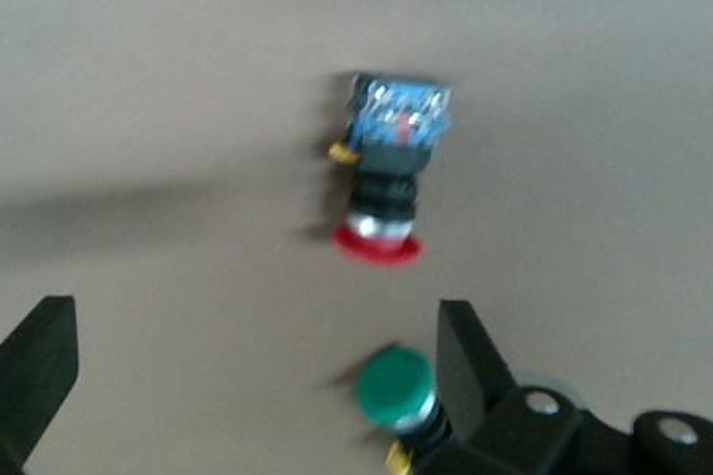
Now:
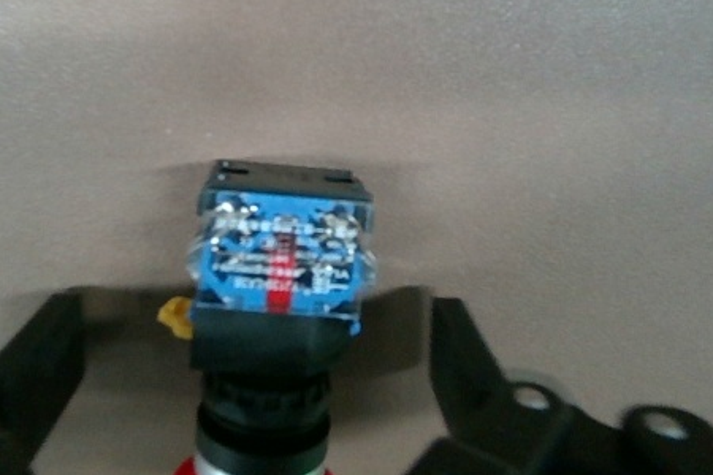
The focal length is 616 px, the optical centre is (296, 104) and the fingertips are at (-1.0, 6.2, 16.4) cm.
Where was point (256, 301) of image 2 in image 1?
[391, 138]
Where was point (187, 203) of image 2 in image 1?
[341, 92]
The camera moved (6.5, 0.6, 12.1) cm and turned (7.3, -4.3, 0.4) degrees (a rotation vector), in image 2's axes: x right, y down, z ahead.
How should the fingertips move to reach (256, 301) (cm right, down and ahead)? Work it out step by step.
Match in image 1: (391, 138)
Lens distortion: small
Corrected for the turn = (391, 138) rotated by (-7.3, 4.3, -0.4) degrees = (441, 218)
Parallax in x = 441 − 256 = 185 px
Pixels from centre = 441 − 296 = 145 px
Depth = (focal length × move right − pixels from centre × move ahead) / parallax = (616 × 6.5 − 145 × 12.1) / 185 = (4004 − 1754.5) / 185 = 2249.5 / 185 = 12.2 cm
Right of the camera = (x − centre x) × depth / focal length = (256 − 296) × 12.2 / 616 = -0.8 cm
Down from the camera = (y − centre y) × depth / focal length = (301 − 104) × 12.2 / 616 = 3.9 cm
From the fingertips = (right, down, depth) − fingertips = (-0.8, 3.9, 12.2) − (-1.0, 6.2, 16.4) = (0.2, -2.3, -4.2) cm
If I closed now, would that point be between the fingertips? no
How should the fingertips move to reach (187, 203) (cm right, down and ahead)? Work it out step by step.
Match in image 1: (341, 92)
Lens distortion: small
Corrected for the turn = (341, 92) rotated by (-7.3, 4.3, -0.4) degrees = (388, 171)
Parallax in x = 388 − 187 = 201 px
Pixels from centre = 388 − 296 = 92 px
Depth = (focal length × move right − pixels from centre × move ahead) / parallax = (616 × 6.5 − 92 × 12.1) / 201 = (4004 − 1113.2) / 201 = 2890.8 / 201 = 14.4 cm
Right of the camera = (x − centre x) × depth / focal length = (187 − 296) × 14.4 / 616 = -2.5 cm
Down from the camera = (y − centre y) × depth / focal length = (203 − 104) × 14.4 / 616 = 2.3 cm
From the fingertips = (right, down, depth) − fingertips = (-2.5, 2.3, 14.4) − (-1.0, 6.2, 16.4) = (-1.5, -3.9, -2.0) cm
If I closed now, would that point be between the fingertips? no
